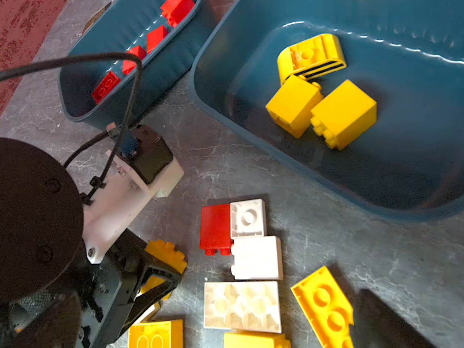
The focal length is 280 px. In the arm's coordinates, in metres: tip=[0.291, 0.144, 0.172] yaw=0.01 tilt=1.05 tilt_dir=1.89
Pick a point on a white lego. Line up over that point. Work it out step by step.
White lego: pixel (242, 304)
Going straight down, the gripper lands at: (301, 310)
Gap right in the picture ≈ -0.044 m
Gap up in the picture ≈ 0.005 m
Picture right, in the arm's axes = (cos(yaw), sin(yaw)) = (cos(0.01), sin(0.01)) = (1.000, 0.010)
Picture up, in the arm's axes = (-sin(yaw), cos(yaw)) = (-0.010, 1.000)
Move = gap right × picture right + gap up × picture up = -0.044 × (1.000, 0.010) + 0.005 × (-0.010, 1.000) = (-0.044, 0.005) m
New position = tip + move = (0.291, 0.144) + (-0.044, 0.005) = (0.247, 0.149) m
Distance to move = √((-0.044)² + 0.005²) = 0.044 m
Lined up before the move (within 0.02 m)? 0.044 ≥ 0.02, so no
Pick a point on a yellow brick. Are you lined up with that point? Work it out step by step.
Yellow brick: pixel (344, 114)
Going straight down, the gripper lands at: (301, 310)
Gap right in the picture ≈ 0.061 m
Gap up in the picture ≈ 0.129 m
Picture right, in the arm's axes = (cos(yaw), sin(yaw)) = (cos(0.01), sin(0.01)) = (1.000, 0.010)
Picture up, in the arm's axes = (-sin(yaw), cos(yaw)) = (-0.010, 1.000)
Move = gap right × picture right + gap up × picture up = 0.061 × (1.000, 0.010) + 0.129 × (-0.010, 1.000) = (0.060, 0.130) m
New position = tip + move = (0.291, 0.144) + (0.060, 0.130) = (0.351, 0.274) m
Distance to move = √(0.060² + 0.130²) = 0.143 m
Lined up (within 0.02 m)? 0.143 ≥ 0.02, so no
